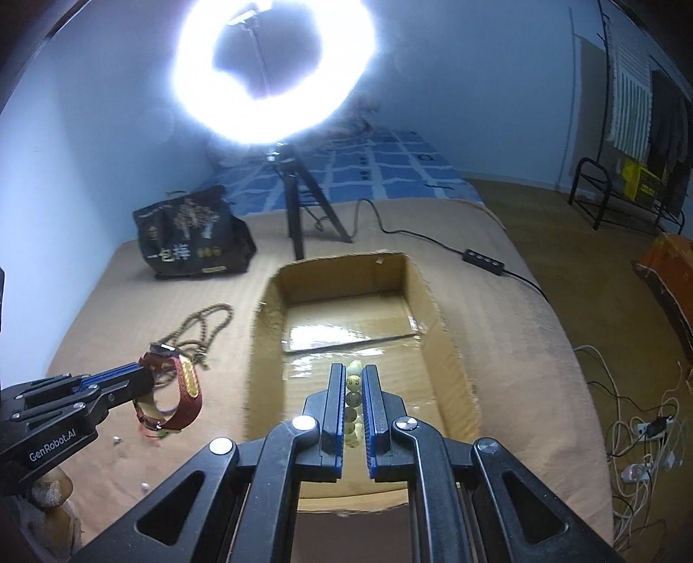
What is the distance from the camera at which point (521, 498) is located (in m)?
0.043

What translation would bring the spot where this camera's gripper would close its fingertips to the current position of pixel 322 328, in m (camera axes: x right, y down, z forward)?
(-0.033, -0.002, 0.191)

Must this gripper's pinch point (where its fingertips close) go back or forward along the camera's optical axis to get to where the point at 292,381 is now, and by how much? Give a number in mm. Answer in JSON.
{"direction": "forward", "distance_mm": 147}

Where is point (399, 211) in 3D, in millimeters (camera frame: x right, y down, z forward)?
(107, -188, 532)

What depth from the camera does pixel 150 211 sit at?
0.369 metres

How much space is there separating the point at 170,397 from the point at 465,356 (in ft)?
1.198

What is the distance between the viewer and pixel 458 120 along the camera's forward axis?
49.25 inches

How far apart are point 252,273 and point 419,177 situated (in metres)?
0.561

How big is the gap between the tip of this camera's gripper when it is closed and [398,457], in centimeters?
6.5

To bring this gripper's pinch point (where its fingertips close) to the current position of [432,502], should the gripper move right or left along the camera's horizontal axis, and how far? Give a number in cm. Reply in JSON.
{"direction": "right", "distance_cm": 1.7}

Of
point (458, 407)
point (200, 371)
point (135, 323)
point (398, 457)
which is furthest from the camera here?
point (135, 323)

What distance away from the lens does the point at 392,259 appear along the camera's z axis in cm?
32.2

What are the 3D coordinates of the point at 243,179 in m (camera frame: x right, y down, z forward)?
(-0.388, -0.443, 0.852)

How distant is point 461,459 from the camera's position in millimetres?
62

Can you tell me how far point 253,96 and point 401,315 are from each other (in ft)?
1.163

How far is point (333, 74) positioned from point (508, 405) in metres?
0.418

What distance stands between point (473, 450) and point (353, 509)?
12.1 cm

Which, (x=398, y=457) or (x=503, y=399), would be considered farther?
(x=503, y=399)

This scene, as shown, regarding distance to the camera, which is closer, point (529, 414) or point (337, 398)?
point (337, 398)

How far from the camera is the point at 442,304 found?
339mm

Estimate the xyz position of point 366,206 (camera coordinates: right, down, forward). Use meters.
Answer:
(0.038, -0.204, 0.555)

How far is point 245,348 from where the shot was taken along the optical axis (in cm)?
31.7

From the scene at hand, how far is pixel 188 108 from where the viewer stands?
0.837 feet

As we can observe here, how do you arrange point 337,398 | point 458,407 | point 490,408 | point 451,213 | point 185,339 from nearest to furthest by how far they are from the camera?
point 337,398
point 458,407
point 490,408
point 185,339
point 451,213

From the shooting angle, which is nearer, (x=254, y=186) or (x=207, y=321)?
(x=207, y=321)

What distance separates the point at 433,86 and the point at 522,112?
24.60 inches

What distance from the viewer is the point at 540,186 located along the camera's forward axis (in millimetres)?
1451
